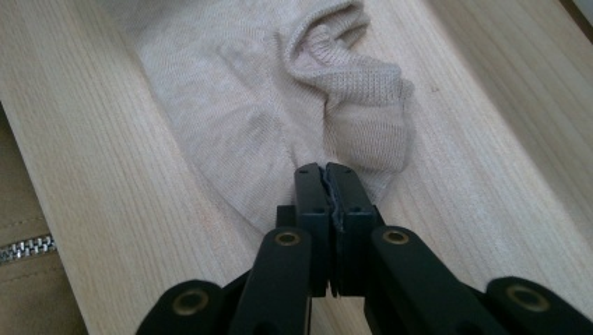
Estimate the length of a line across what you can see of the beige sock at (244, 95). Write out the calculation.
Physical span ≈ 8.7 cm
Edges: (175, 134), (364, 28)
Span in the image = sqrt((364 - 175)^2 + (134 - 28)^2) = 217 px
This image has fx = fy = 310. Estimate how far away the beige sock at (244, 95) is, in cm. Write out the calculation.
Depth = focal length * physical span / span in the image = 310 * 8.7 / 217 = 12.4 cm
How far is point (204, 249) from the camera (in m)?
0.114
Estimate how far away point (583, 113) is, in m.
0.114
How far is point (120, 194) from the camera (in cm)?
11.9
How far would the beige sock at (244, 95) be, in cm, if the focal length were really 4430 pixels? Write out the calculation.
Depth = focal length * physical span / span in the image = 4430 * 8.7 / 217 = 177.6 cm
